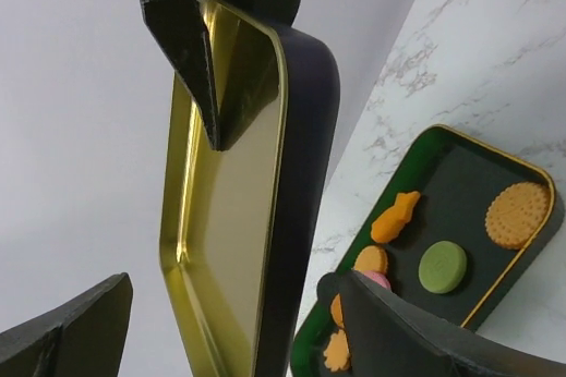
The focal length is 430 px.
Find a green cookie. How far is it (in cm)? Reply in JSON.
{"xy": [443, 264], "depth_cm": 34.8}
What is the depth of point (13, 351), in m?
0.080
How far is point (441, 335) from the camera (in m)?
0.088
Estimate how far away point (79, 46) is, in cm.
53.8
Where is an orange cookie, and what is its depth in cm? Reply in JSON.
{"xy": [518, 210], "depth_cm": 29.4}
